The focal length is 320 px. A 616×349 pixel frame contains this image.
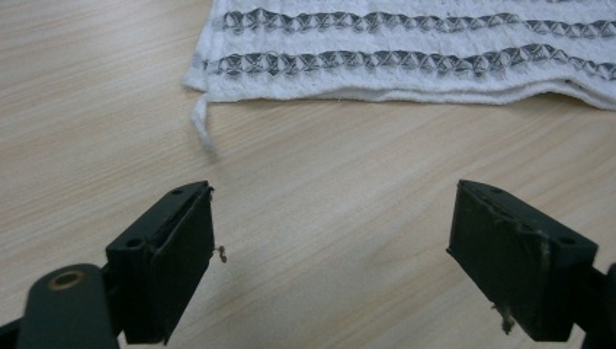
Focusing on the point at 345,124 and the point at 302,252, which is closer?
the point at 302,252

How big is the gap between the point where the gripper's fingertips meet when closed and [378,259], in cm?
3.0

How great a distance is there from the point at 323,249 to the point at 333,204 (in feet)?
0.063

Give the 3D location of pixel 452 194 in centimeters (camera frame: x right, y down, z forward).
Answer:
(6.2, 0.9, 13.3)

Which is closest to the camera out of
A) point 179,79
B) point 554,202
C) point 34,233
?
point 34,233

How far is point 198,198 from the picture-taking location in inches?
3.26

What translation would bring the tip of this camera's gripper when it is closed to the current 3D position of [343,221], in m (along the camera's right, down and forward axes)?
(0.004, 0.012, 0.011)

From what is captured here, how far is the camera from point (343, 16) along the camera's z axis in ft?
0.602

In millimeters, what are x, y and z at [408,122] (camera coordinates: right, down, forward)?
(49, -25, 152)

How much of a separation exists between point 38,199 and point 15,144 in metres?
0.032

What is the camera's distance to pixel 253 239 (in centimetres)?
11.8

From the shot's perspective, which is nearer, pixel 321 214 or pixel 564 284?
pixel 564 284

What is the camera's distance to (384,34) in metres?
0.177

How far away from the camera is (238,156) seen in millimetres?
135

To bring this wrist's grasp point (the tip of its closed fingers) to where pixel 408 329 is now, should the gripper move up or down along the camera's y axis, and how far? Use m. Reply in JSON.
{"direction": "down", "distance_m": 0.046}

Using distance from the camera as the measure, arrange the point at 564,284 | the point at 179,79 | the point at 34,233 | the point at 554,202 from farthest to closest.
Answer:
the point at 179,79
the point at 554,202
the point at 34,233
the point at 564,284

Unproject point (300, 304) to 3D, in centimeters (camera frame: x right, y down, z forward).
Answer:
(-0.2, 4.5, 10.7)

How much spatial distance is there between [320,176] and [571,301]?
0.089 m

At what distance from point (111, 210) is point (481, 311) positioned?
14.1cm

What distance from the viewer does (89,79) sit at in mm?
152

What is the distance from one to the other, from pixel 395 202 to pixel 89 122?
13.9 centimetres

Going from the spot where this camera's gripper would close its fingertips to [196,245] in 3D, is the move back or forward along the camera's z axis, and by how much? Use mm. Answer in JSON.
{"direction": "back", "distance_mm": 32}

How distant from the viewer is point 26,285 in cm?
10.5

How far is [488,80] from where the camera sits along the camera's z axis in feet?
0.534

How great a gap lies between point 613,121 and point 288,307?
18.8 centimetres

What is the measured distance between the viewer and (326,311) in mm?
107

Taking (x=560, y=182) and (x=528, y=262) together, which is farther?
(x=560, y=182)
